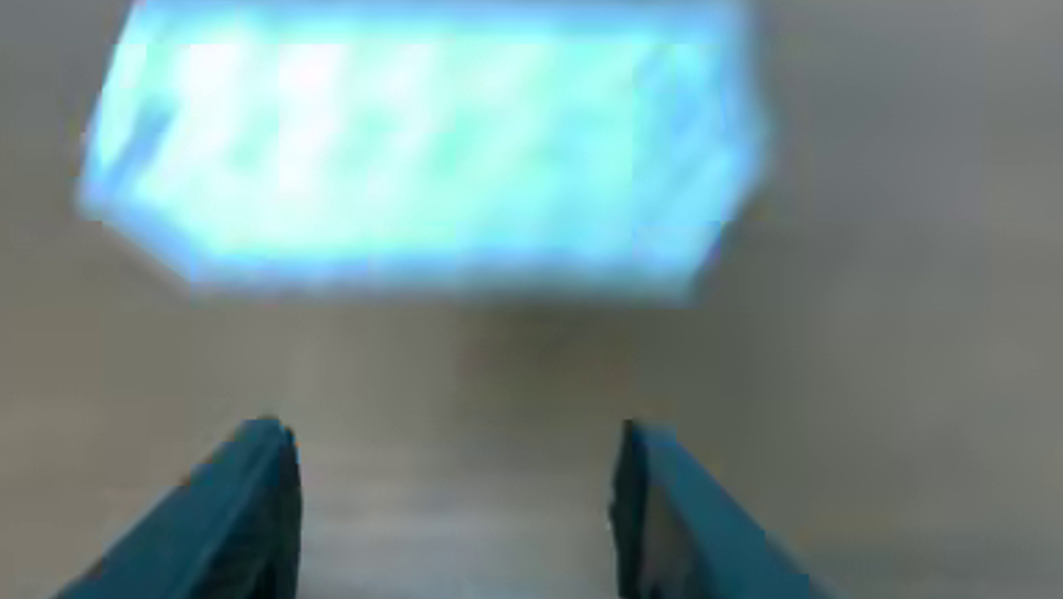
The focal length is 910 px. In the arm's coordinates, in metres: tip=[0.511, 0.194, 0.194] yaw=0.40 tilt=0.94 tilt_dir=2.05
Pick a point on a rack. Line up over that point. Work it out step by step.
Rack: pixel (432, 131)
Where the gripper would land: (523, 574)
Gap right in the picture ≈ -0.020 m
Gap up in the picture ≈ 0.108 m
Picture right, in the arm's axes = (cos(yaw), sin(yaw)) = (cos(0.40), sin(0.40)) = (0.921, 0.389)
Picture up, in the arm's axes = (-sin(yaw), cos(yaw)) = (-0.389, 0.921)
Move = gap right × picture right + gap up × picture up = -0.020 × (0.921, 0.389) + 0.108 × (-0.389, 0.921) = (-0.060, 0.092) m
Target = tip + move = (0.511, 0.194) + (-0.060, 0.092) = (0.451, 0.286) m
Length of the move = √((-0.060)² + 0.092²) = 0.110 m
Lined up before the move (within 0.02 m)? 0.110 ≥ 0.02, so no
